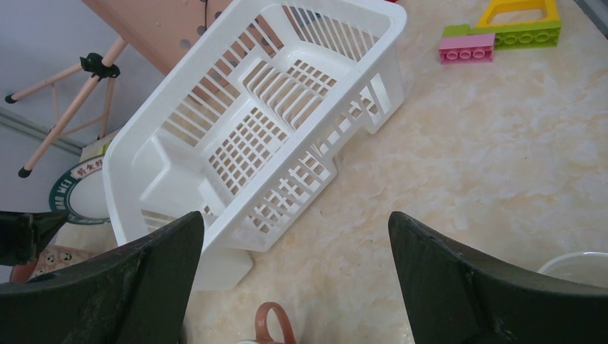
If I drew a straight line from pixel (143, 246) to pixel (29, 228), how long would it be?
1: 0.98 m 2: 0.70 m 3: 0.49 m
3
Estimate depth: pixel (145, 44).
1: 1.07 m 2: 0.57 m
2
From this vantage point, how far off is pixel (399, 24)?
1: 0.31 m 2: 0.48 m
1
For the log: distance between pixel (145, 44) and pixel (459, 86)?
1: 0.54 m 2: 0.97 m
1
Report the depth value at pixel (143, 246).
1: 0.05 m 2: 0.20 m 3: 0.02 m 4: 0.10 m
4
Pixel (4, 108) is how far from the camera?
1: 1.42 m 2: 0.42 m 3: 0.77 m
3
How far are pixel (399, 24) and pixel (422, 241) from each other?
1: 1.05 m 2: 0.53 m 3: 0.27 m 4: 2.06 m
3
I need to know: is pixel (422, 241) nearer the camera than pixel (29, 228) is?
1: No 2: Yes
2
